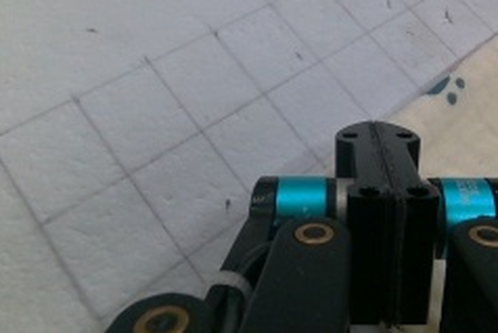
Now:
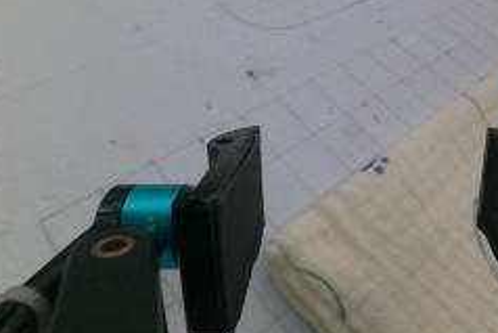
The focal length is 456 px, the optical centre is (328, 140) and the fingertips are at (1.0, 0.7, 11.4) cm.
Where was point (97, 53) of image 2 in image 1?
out of view
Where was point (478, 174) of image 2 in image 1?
out of view
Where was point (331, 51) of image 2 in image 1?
out of view
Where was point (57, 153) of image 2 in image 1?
[12, 44]
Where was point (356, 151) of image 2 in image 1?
[423, 59]
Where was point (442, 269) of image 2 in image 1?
out of view
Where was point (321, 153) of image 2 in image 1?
[377, 60]
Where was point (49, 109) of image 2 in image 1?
out of view
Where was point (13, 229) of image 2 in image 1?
out of view
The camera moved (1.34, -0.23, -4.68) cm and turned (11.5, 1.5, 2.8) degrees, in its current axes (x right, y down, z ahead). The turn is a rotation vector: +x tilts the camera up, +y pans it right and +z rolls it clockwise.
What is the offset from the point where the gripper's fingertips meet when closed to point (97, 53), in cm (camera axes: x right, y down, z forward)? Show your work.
Same point in image 1: out of view, so can't triangulate
Depth ≈ 19.2 cm
Right of the camera = (x - centre x) · depth / focal length = (97 - 328) · 19.2 / 456 = -9.7 cm
Down from the camera = (y - centre y) · depth / focal length = (53 - 140) · 19.2 / 456 = -3.7 cm
From the fingertips = (right, down, depth) - fingertips = (-9.7, -3.7, 19.2) - (1.0, 0.7, 11.4) = (-10.7, -4.4, 7.8) cm
Between the fingers? no
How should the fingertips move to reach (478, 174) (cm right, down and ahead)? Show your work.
Same point in image 1: out of view, so can't triangulate
Depth ≈ 19.3 cm
Right of the camera = (x - centre x) · depth / focal length = (478 - 328) · 19.3 / 456 = 6.3 cm
Down from the camera = (y - centre y) · depth / focal length = (174 - 140) · 19.3 / 456 = 1.4 cm
From the fingertips = (right, down, depth) - fingertips = (6.3, 1.4, 19.3) - (1.0, 0.7, 11.4) = (5.3, 0.7, 7.9) cm
Between the fingers? no
